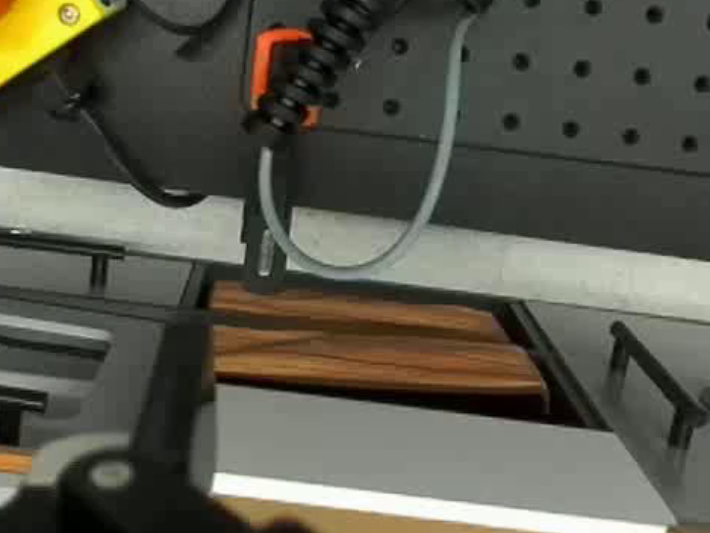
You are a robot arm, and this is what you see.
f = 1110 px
Q1. For this image, determine the depth of the surface at <85, 417>.
A1. 30.1 inches

Q2. For this image, determine the depth of the surface at <622, 277>.
A2. 50.4 inches

Q3. For this image, determine the depth of the surface at <132, 314>.
A3. 40.3 inches

Q4. For this image, determine the depth of the surface at <339, 433>.
A4. 31.4 inches

Q5. For this image, determine the depth of the surface at <547, 267>.
A5. 50.0 inches

Q6. For this image, determine the depth of the surface at <208, 149>.
A6. 19.3 inches

Q7. I want to know how far the surface at <436, 491> is from the camera.
A7. 28.6 inches

